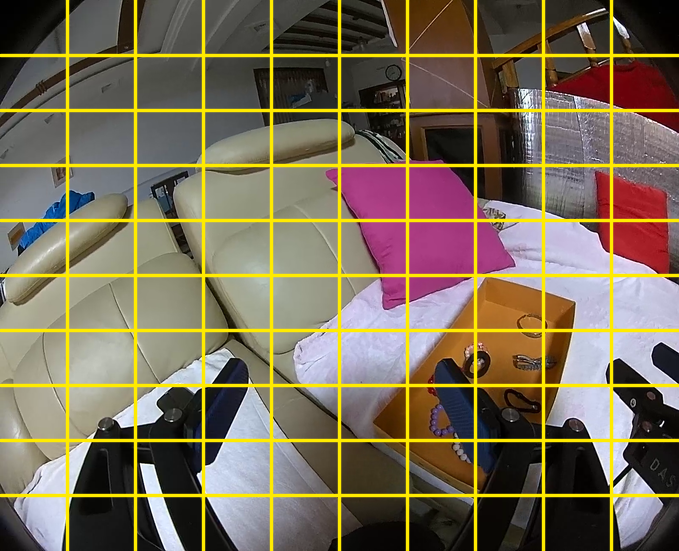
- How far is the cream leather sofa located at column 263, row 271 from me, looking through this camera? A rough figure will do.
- The camera is 21 in from the cream leather sofa located at column 263, row 271.
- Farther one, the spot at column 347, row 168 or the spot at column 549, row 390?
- The spot at column 347, row 168 is farther.
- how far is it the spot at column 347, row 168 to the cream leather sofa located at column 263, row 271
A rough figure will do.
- Approximately 13 in.
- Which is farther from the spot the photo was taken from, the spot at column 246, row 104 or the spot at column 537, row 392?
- The spot at column 246, row 104 is the more distant one.
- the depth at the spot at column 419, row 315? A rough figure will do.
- Approximately 20 in.
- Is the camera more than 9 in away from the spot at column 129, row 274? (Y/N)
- Y
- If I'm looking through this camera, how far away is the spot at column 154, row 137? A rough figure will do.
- Its depth is about 98 in.
